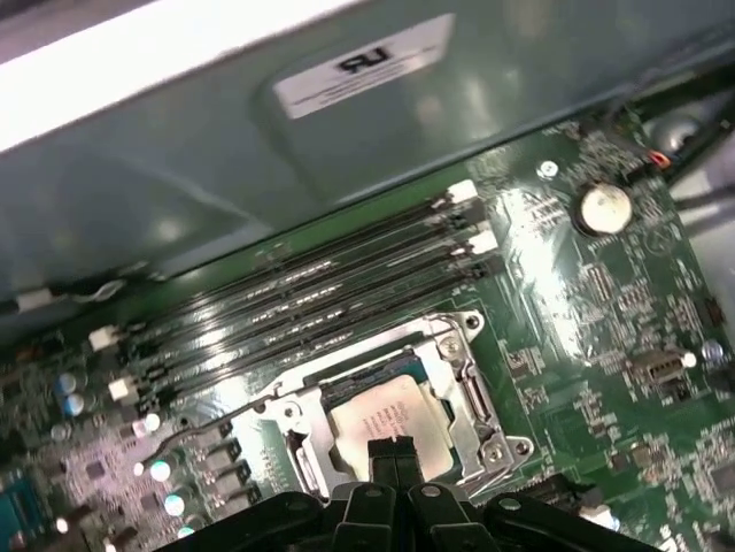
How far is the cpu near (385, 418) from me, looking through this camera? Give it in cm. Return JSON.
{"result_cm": 17.9}
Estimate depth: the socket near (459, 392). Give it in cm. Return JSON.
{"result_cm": 18.1}
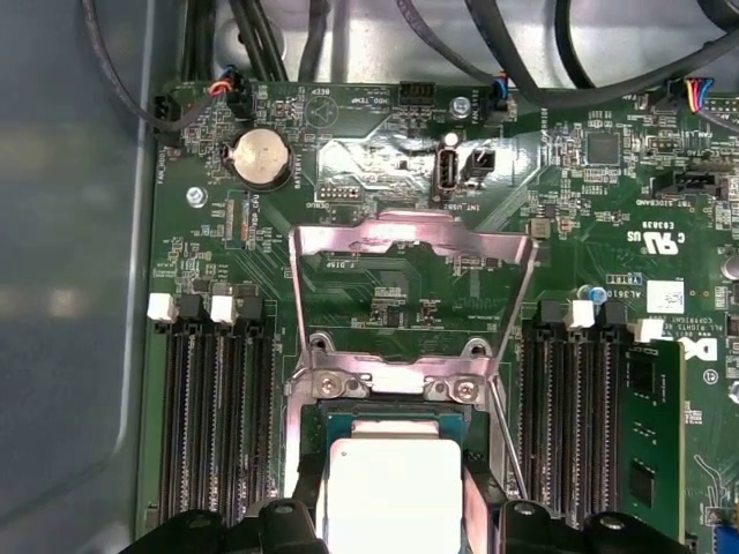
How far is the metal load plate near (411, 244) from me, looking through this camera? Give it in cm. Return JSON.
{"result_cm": 16.4}
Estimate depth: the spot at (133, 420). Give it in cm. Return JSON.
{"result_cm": 15.8}
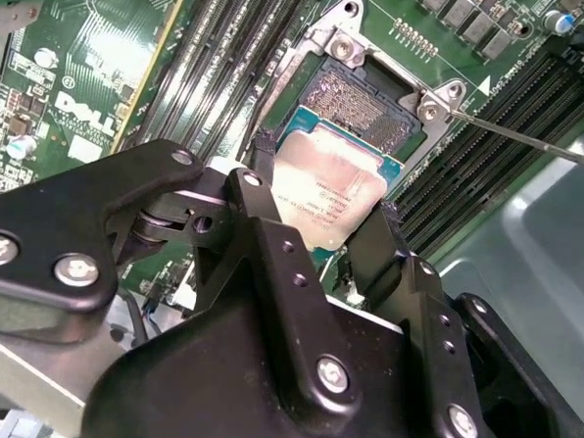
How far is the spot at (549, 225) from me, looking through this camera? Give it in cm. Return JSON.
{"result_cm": 17.3}
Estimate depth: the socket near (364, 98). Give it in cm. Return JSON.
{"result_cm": 16.3}
